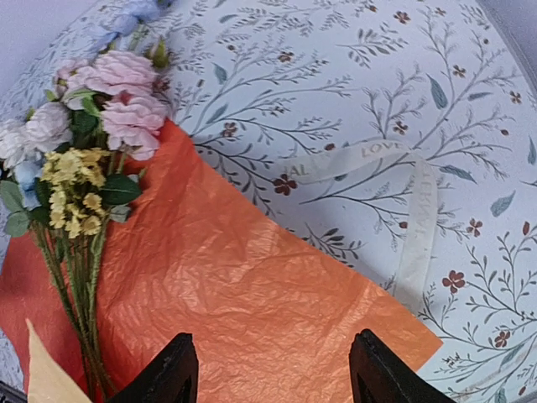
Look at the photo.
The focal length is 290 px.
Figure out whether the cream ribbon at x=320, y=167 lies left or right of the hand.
right

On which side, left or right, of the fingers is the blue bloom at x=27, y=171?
left

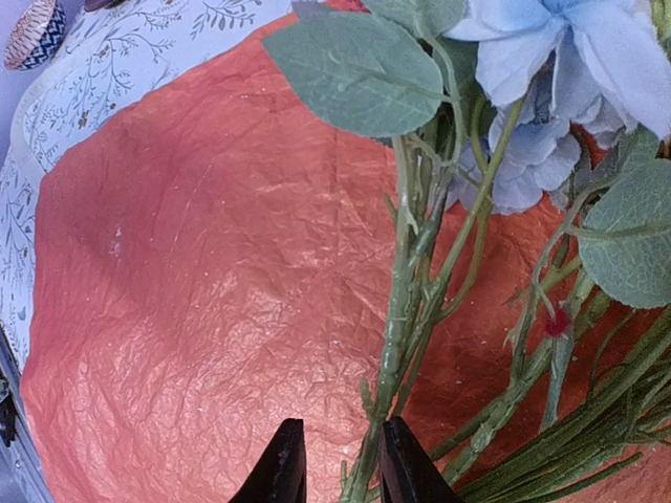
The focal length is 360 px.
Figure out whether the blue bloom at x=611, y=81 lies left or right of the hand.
right

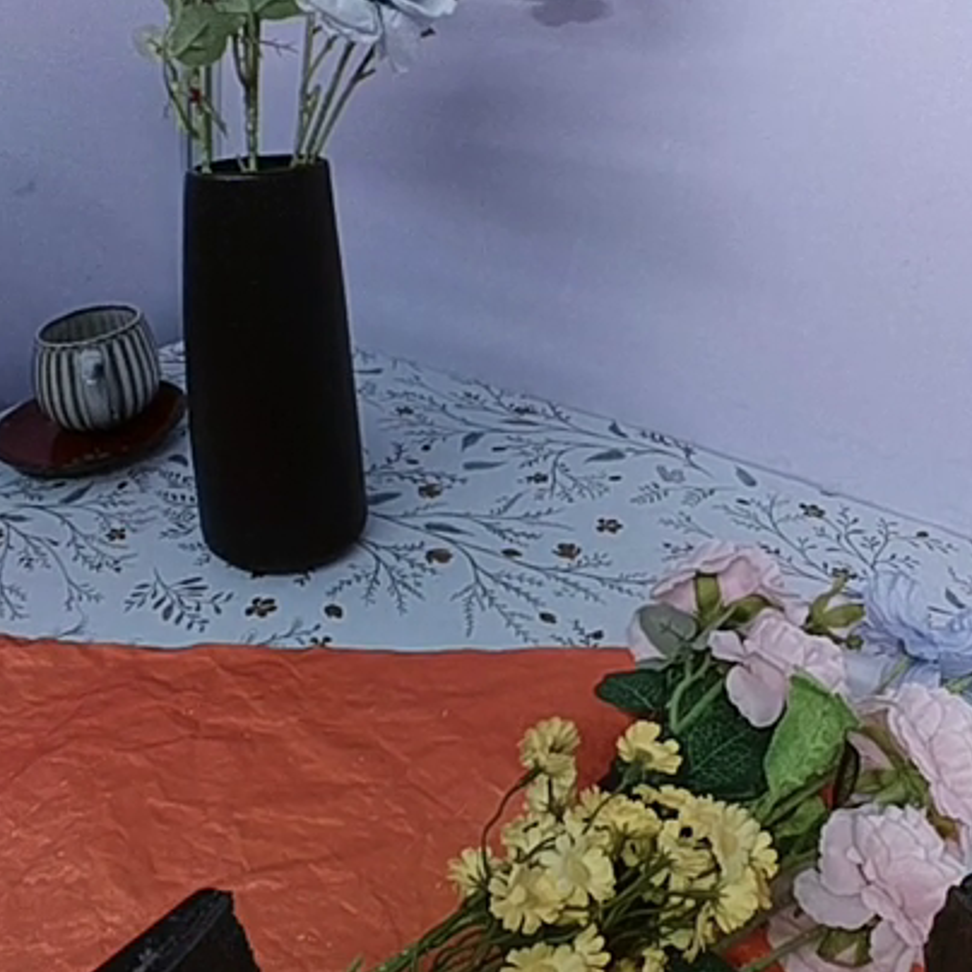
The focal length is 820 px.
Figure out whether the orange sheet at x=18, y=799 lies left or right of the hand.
left

